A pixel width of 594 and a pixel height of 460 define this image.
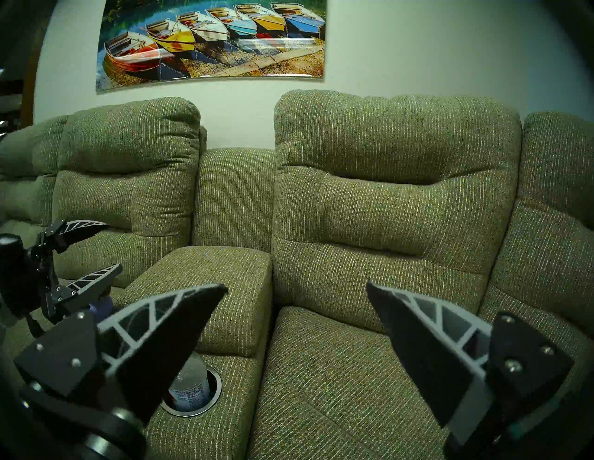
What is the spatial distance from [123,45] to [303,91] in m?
1.068

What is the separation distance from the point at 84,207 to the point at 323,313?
0.891 meters

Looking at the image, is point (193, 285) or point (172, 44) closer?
point (193, 285)

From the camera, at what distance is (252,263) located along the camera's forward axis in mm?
611

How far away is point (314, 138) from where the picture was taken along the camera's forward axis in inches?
25.06

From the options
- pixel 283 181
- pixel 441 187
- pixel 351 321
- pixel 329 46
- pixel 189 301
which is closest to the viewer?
pixel 189 301

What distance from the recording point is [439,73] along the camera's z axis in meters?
0.902

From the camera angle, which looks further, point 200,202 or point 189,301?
point 200,202

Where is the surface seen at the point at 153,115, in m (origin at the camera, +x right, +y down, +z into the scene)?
(-0.453, -0.366, 0.665)

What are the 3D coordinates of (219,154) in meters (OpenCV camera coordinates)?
(-0.278, -0.277, 0.830)

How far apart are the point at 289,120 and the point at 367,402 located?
0.733m

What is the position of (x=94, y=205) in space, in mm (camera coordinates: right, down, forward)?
(-696, -81, 692)

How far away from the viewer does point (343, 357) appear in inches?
18.87

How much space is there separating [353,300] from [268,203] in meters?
0.430

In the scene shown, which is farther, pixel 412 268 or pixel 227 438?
pixel 412 268

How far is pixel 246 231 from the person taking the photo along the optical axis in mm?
796

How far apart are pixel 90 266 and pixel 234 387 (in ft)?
2.301

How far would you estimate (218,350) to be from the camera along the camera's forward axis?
1.341ft

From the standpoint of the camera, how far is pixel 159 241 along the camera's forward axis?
2.303 ft

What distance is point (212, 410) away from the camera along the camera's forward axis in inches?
11.93

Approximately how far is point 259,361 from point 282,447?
6.41 inches

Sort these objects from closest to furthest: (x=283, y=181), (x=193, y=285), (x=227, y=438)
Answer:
(x=227, y=438) < (x=193, y=285) < (x=283, y=181)

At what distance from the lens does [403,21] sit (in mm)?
836
